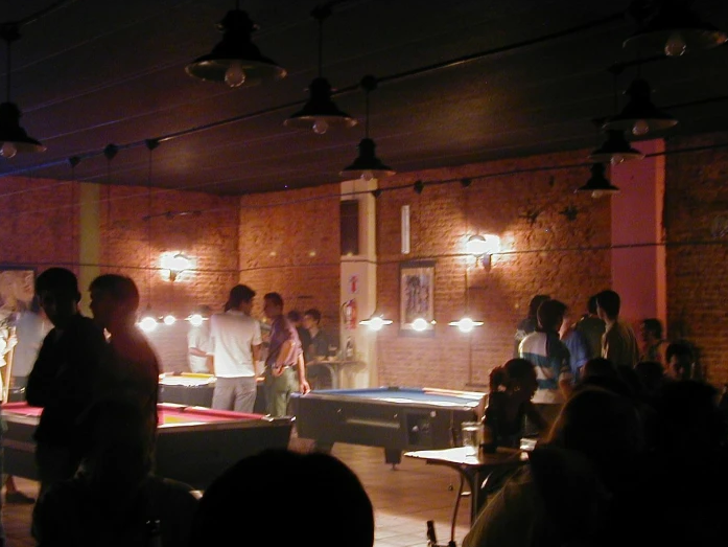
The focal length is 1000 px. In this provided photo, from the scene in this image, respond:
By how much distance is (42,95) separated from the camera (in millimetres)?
8694

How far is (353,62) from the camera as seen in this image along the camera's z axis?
7.49 m

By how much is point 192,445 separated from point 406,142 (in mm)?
5312

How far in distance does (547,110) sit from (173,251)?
24.4 feet

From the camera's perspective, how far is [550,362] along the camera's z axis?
7.22m

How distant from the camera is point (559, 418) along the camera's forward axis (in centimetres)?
264

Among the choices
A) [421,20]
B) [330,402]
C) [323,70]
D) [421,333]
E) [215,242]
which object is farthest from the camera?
[215,242]

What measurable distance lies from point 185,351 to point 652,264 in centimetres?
729

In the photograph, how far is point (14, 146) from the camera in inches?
246

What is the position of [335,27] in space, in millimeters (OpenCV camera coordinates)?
(-187, -1624, 6642)

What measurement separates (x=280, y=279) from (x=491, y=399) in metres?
10.0

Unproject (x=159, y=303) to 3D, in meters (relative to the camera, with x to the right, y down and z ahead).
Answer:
(-3.03, 0.45, 14.86)

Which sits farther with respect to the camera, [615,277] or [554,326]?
[615,277]

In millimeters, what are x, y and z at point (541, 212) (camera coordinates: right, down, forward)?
(2088, -712, 11782)

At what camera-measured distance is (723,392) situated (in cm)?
712

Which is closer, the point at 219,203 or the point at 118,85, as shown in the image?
the point at 118,85

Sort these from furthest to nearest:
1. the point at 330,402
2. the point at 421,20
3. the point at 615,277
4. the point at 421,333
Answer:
the point at 421,333 > the point at 615,277 > the point at 330,402 > the point at 421,20

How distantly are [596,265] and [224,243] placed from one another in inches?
256

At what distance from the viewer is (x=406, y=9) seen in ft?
20.4

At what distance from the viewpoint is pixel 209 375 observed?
11.9 meters

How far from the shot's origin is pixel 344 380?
1374 cm

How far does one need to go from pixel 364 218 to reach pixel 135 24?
740cm

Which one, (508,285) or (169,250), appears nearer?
(508,285)
